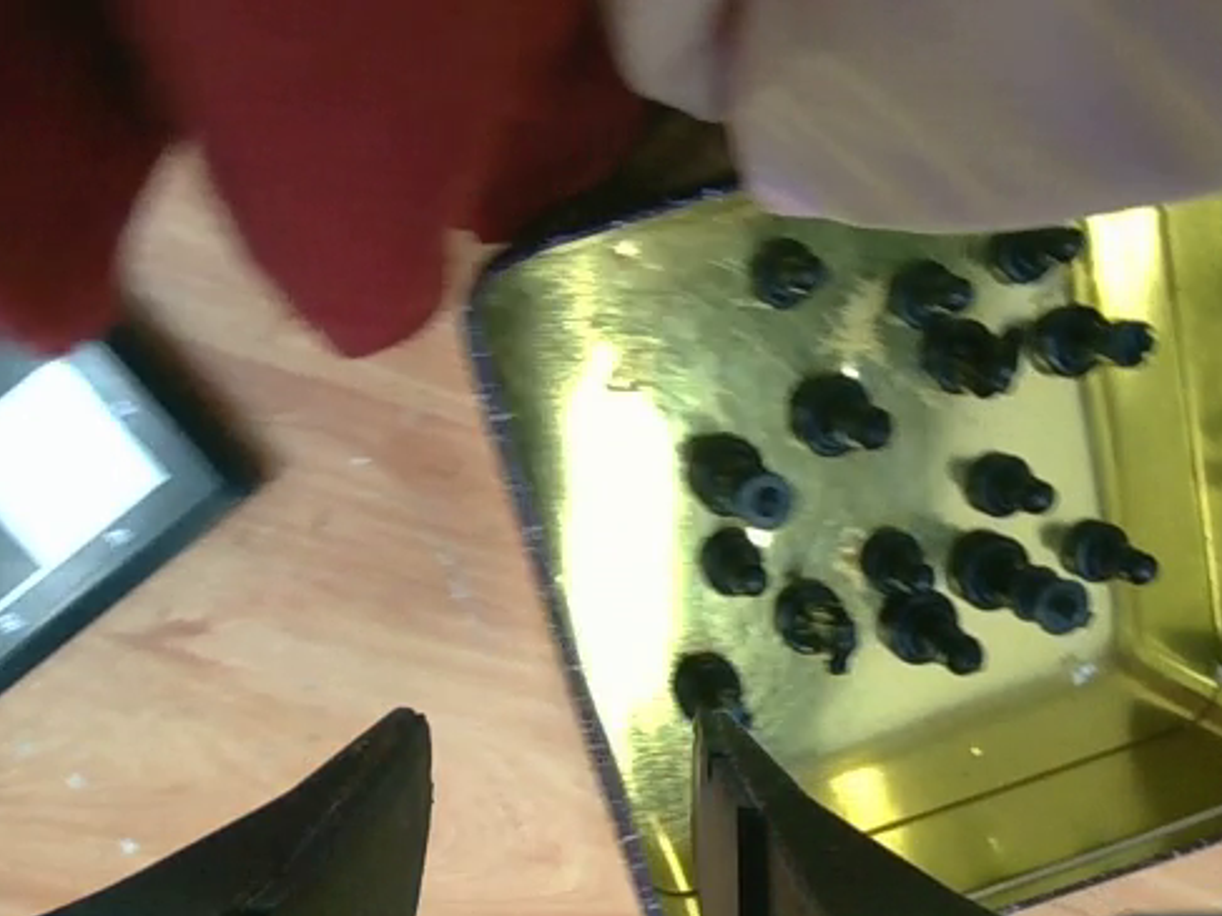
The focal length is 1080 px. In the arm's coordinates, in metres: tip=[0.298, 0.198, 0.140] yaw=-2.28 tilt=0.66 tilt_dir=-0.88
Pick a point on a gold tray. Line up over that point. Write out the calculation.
Gold tray: pixel (1155, 729)
Spot straight below the gripper: (516, 572)
Error right in the picture ≈ 0.171 m
Error up in the picture ≈ -0.046 m
Picture right, in the arm's axes = (cos(yaw), sin(yaw)) = (cos(-2.28), sin(-2.28)) = (-0.651, -0.759)
Picture up, in the arm's axes = (-sin(yaw), cos(yaw)) = (0.759, -0.651)
Move = error right × picture right + error up × picture up = 0.171 × (-0.651, -0.759) + (-0.046) × (0.759, -0.651) = (-0.146, -0.100) m
New position = tip + move = (0.298, 0.198) + (-0.146, -0.100) = (0.152, 0.098) m
Length of the move = √((-0.146)² + (-0.100)²) = 0.177 m
Lined up already (within 0.02 m)? 0.177 ≥ 0.02, so no
